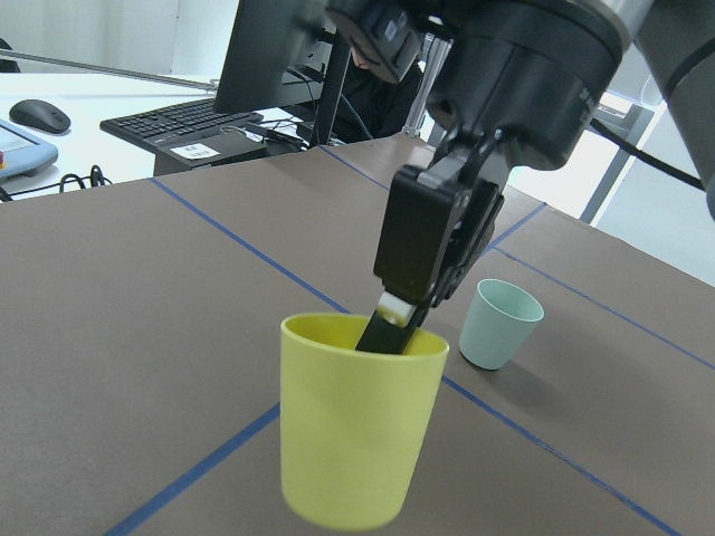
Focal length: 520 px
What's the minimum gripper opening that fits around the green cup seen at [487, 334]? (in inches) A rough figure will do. 3 inches
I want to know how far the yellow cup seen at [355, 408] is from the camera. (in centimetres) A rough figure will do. 23 centimetres
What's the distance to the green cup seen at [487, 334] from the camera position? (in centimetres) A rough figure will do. 57 centimetres
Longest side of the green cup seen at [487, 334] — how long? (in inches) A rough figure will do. 4 inches
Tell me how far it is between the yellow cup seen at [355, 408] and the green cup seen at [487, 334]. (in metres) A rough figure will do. 0.37 metres
